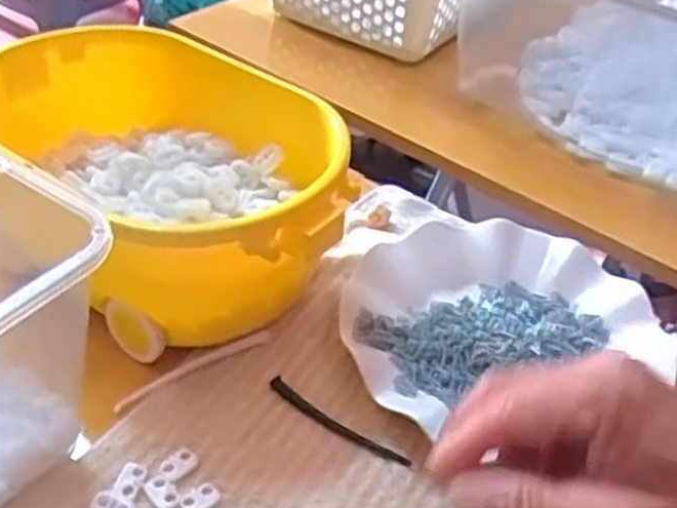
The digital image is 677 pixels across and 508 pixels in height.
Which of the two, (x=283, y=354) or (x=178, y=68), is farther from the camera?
(x=178, y=68)

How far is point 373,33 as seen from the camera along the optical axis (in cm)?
75.1

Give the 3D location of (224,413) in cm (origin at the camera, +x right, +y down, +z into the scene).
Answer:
(-6.0, 8.4, 42.6)

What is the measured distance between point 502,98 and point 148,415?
42.3 cm

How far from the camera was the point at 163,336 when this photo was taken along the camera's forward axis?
0.43 metres

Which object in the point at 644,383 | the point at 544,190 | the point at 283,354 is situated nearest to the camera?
the point at 644,383

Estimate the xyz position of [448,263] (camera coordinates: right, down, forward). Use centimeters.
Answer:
(7.0, 0.6, 52.2)

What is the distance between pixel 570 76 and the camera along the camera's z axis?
29.45 inches

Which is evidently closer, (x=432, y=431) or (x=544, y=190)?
(x=432, y=431)

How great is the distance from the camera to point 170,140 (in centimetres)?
52.7

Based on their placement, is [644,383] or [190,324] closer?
[644,383]

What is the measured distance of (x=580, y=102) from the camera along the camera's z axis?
0.72 metres

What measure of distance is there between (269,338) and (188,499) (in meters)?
0.11

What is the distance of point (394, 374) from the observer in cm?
43.8

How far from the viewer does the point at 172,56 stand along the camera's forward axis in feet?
1.75

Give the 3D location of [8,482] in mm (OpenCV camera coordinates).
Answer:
(-144, 100, 351)

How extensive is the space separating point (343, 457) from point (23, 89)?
1.026 feet

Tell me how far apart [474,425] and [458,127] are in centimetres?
40.0

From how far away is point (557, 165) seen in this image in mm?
649

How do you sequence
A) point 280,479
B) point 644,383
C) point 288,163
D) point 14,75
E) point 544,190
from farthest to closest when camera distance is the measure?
point 544,190, point 288,163, point 14,75, point 280,479, point 644,383

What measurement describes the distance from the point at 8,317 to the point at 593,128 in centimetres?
53.7

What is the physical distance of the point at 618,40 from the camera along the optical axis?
780 millimetres

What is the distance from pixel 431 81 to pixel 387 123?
69mm
